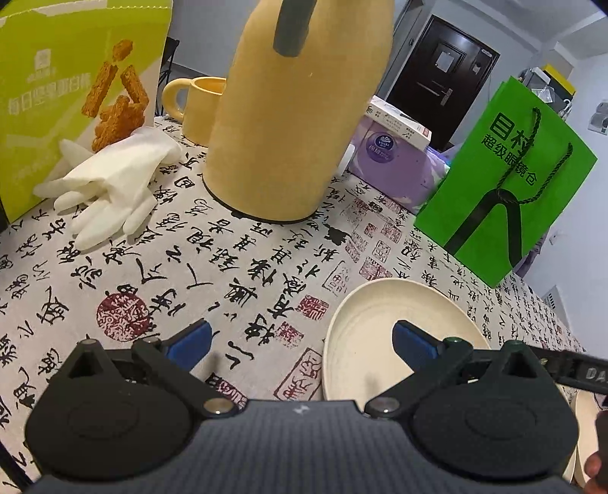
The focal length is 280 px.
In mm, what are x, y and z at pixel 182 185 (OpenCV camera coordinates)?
(-125, -70, 272)

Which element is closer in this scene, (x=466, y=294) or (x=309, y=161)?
(x=309, y=161)

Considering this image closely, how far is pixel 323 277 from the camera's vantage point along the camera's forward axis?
26.0 centimetres

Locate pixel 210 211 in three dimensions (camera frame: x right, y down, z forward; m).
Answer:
(-0.089, -0.040, 0.266)

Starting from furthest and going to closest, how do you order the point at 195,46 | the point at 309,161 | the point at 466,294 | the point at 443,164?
1. the point at 195,46
2. the point at 443,164
3. the point at 466,294
4. the point at 309,161

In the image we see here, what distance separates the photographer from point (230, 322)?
0.644 feet

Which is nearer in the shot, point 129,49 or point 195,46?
point 129,49

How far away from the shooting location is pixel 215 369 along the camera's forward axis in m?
0.17

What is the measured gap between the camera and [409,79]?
3.67 meters

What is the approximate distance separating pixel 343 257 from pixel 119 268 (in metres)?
0.21

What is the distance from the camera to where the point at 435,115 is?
12.424 feet

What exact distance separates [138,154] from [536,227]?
509mm

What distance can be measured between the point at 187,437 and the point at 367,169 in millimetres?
436

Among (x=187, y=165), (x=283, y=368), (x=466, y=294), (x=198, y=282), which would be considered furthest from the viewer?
(x=466, y=294)

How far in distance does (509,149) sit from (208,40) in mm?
3446

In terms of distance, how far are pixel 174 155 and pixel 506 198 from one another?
0.43 m

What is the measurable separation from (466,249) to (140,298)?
0.42 metres

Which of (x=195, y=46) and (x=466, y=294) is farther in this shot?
(x=195, y=46)

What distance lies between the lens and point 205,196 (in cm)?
27.7

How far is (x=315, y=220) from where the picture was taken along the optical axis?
1.051 feet

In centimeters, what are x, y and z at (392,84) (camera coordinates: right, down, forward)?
(144.0, -267.8, 379.5)

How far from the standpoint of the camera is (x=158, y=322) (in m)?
0.17

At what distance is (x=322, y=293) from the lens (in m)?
0.25
